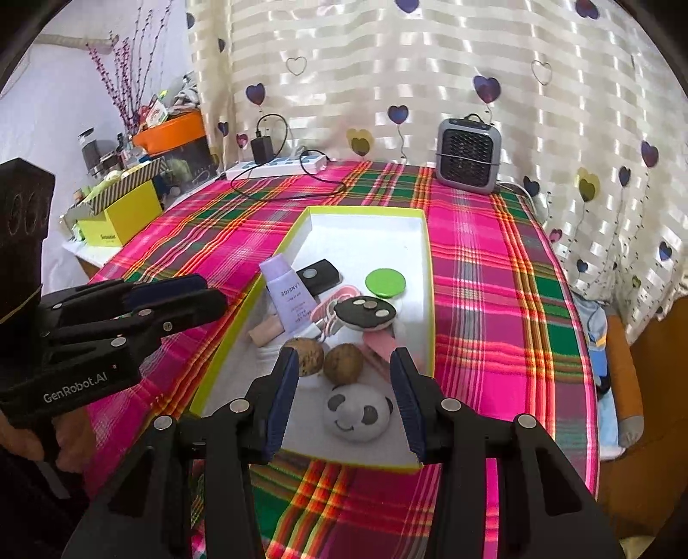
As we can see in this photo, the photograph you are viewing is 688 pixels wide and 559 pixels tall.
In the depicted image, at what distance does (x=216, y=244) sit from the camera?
355 mm

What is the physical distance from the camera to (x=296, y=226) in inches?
11.94

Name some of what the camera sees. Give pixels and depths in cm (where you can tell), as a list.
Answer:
- pink block (381, 344): 17.9 cm
- yellow box (118, 215)
- small grey heater (469, 153): 37.8 cm
- panda ball (358, 412): 15.3 cm
- black case (318, 274): 24.2 cm
- lilac tube (289, 301): 20.5 cm

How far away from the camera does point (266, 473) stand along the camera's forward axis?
139 mm

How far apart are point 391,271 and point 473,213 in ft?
0.778

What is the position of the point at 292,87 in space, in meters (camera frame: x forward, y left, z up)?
(0.490, 0.118, 0.479)

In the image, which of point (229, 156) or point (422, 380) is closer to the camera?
point (422, 380)

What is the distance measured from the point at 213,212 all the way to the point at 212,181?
267 millimetres

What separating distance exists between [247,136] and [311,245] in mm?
536

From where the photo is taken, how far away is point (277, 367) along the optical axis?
10.2cm

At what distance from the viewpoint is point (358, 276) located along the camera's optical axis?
0.892 ft

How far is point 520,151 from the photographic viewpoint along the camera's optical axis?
0.403 m

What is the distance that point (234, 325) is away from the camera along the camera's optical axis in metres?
0.197

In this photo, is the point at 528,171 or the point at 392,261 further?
the point at 528,171

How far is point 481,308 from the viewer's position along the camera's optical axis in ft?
0.739

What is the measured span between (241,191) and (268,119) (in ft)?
0.764

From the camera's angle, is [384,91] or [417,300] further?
[384,91]

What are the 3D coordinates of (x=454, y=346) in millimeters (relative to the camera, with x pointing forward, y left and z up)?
(199, -92, -47)
